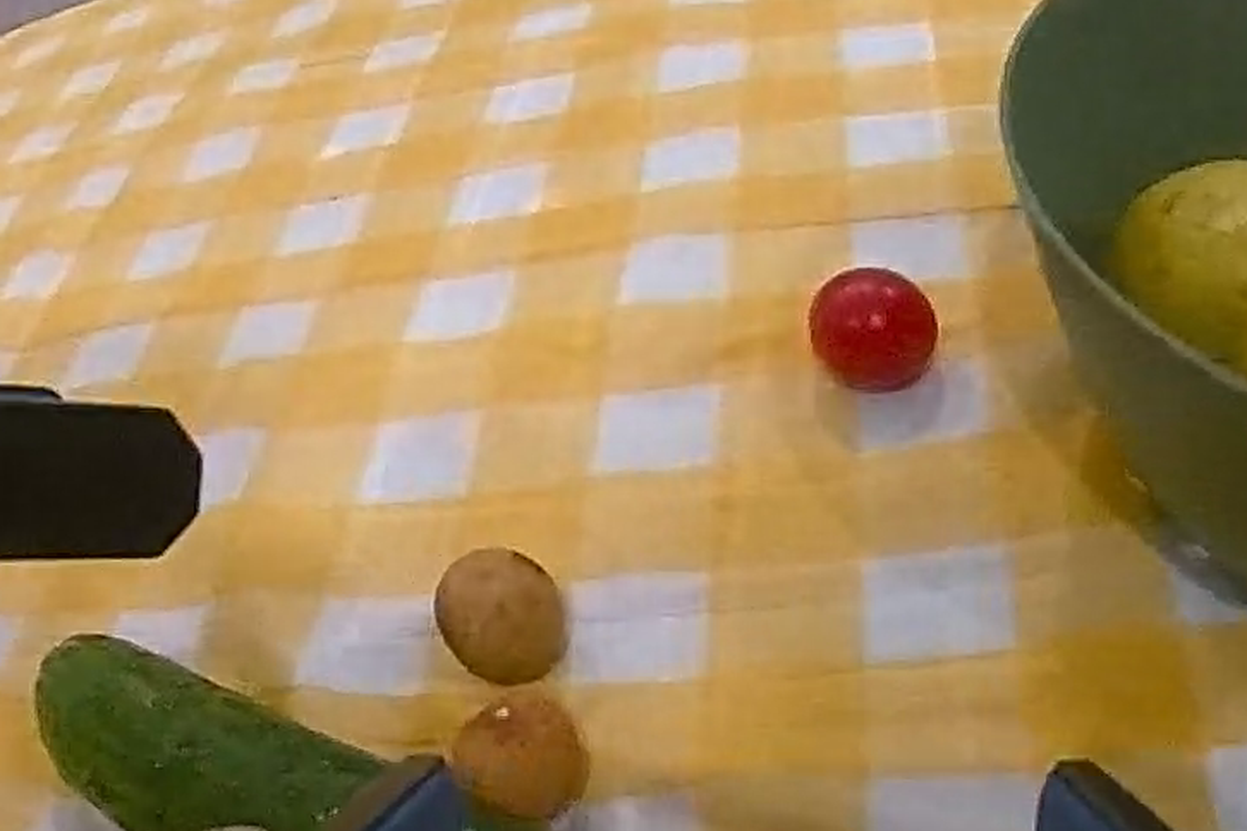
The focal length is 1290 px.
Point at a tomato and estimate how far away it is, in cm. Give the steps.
Pixel: (871, 323)
Opposite edges: (809, 329), (936, 329)
Apparent size = 936 - 809 = 127 px
Real size: about 3.0 cm
Depth = focal length * real size / apparent size = 1290 * 3.0 / 127 = 30.5 cm
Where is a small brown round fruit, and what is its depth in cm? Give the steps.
Pixel: (498, 603)
Opposite edges: (435, 616), (567, 616)
Apparent size = 567 - 435 = 132 px
Real size: about 2.7 cm
Depth = focal length * real size / apparent size = 1290 * 2.7 / 132 = 26.4 cm
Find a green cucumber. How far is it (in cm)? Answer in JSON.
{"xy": [165, 749], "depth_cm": 22.8}
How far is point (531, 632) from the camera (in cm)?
25.9
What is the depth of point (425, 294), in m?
0.368
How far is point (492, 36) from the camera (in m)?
0.477
